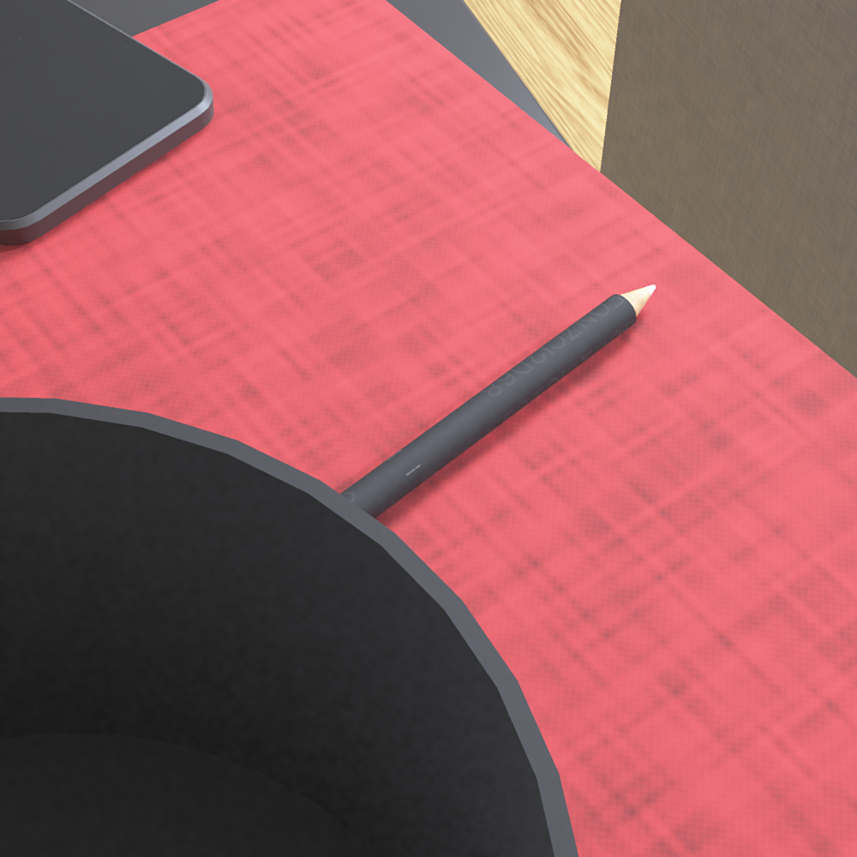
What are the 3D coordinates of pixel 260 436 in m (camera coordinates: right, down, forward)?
(-0.038, 0.002, 0.377)

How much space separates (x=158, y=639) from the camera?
0.295 meters

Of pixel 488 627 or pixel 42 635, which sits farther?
pixel 488 627

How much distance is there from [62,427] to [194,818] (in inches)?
3.60

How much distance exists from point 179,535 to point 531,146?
0.207m

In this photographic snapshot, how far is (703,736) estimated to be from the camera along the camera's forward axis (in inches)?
12.92

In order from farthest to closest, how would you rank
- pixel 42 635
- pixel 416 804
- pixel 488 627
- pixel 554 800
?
1. pixel 488 627
2. pixel 42 635
3. pixel 416 804
4. pixel 554 800

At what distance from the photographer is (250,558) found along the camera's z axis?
266mm

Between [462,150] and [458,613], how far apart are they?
0.232 m

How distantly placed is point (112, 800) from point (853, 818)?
5.49 inches

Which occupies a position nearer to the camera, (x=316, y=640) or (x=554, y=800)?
(x=554, y=800)

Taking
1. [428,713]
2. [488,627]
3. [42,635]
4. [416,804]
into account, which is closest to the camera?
[428,713]

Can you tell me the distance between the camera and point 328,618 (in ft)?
0.868

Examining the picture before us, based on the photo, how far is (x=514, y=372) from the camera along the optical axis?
1.243 ft

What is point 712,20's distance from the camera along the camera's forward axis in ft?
3.481

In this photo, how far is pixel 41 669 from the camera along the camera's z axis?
1.004 feet

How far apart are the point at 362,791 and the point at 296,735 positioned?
0.015 m

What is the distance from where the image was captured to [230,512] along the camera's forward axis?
260 mm

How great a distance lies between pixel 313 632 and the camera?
0.890 feet

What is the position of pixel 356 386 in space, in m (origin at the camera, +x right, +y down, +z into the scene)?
(-0.017, -0.010, 0.387)

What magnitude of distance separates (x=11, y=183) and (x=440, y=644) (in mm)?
227

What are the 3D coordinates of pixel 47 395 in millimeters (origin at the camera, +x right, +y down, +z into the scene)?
(-87, -8, 384)

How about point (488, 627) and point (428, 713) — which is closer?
point (428, 713)
